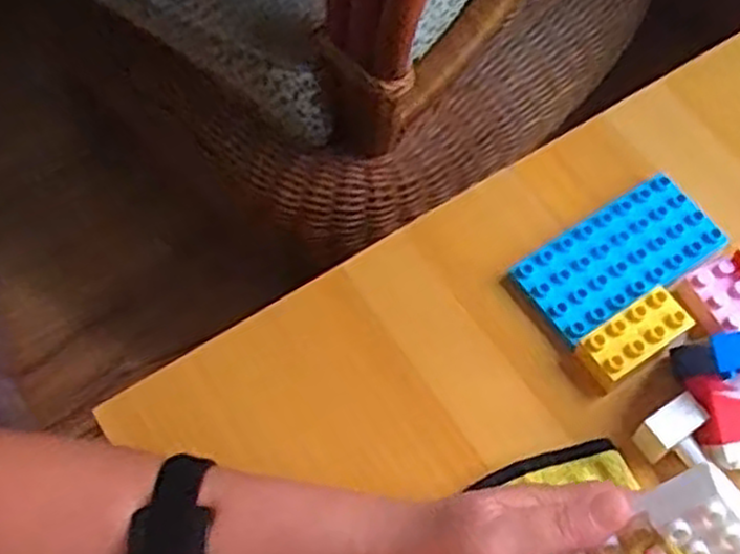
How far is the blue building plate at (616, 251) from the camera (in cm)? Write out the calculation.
Endpoints: (534, 311), (699, 206)
True size ~ 12.0 cm
Size in the image = sqrt((699 - 534)**2 + (311 - 206)**2) = 196 px
Focal length ~ 820 px
Depth = focal length * true size / size in the image = 820 * 12.0 / 196 = 50.2 cm
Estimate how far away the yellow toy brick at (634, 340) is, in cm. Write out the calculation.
Endpoints: (583, 373), (682, 305)
True size ~ 7.0 cm
Size in the image = sqrt((682 - 583)**2 + (373 - 305)**2) = 120 px
Depth = focal length * true size / size in the image = 820 * 7.0 / 120 = 47.8 cm
